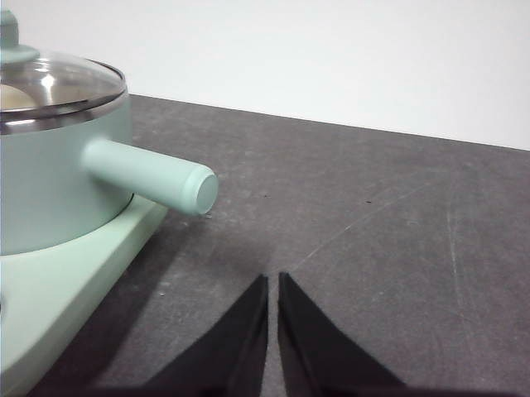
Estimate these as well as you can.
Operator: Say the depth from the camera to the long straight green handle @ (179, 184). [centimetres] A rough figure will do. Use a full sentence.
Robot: The distance between the lens and the long straight green handle @ (179, 184) is 22 centimetres.
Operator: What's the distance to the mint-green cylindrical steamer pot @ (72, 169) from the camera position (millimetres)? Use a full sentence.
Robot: The camera is separated from the mint-green cylindrical steamer pot @ (72, 169) by 235 millimetres.
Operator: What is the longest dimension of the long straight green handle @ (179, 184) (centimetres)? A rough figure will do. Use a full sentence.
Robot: The longest side of the long straight green handle @ (179, 184) is approximately 9 centimetres.
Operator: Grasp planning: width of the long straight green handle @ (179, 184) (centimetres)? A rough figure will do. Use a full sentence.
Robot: From the image, the width of the long straight green handle @ (179, 184) is estimated at 3 centimetres.
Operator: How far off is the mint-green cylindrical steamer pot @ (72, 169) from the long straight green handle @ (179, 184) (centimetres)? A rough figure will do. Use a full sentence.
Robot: From the long straight green handle @ (179, 184) to the mint-green cylindrical steamer pot @ (72, 169) it is 7 centimetres.
